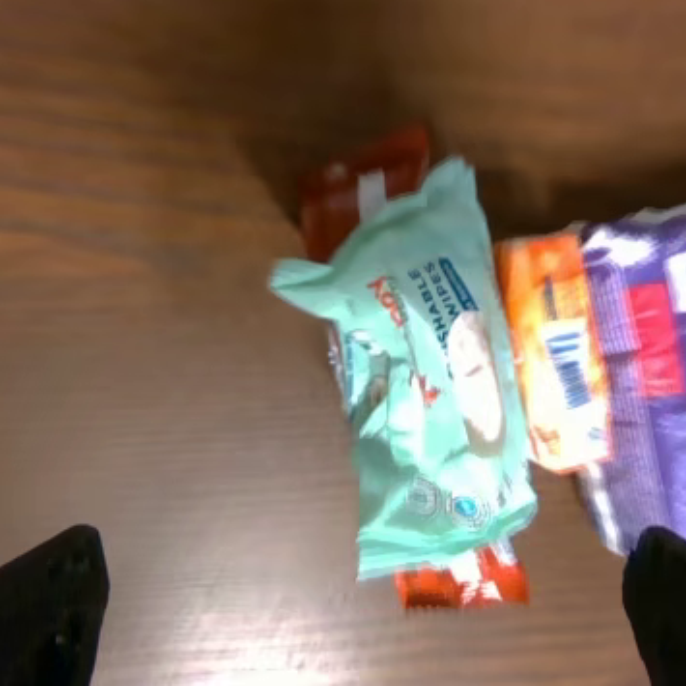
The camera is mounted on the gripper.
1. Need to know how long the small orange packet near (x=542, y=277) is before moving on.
About 7 cm
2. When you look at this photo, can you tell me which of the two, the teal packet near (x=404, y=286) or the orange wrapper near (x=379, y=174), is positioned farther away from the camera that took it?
The orange wrapper
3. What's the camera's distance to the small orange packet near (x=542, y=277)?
About 19 cm
